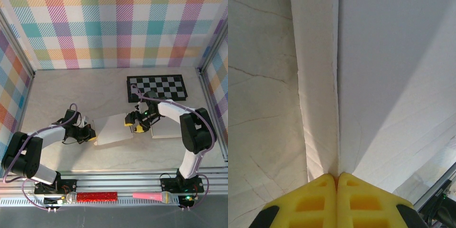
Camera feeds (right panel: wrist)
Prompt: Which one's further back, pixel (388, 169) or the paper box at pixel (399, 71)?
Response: pixel (388, 169)

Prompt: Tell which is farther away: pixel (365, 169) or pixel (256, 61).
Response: pixel (365, 169)

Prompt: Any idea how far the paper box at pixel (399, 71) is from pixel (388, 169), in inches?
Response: 3.0 inches

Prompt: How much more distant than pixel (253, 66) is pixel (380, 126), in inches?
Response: 1.3 inches

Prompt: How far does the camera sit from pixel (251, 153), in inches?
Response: 3.3 inches

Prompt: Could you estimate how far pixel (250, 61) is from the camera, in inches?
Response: 2.8 inches

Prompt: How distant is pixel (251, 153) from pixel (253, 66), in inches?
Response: 1.6 inches

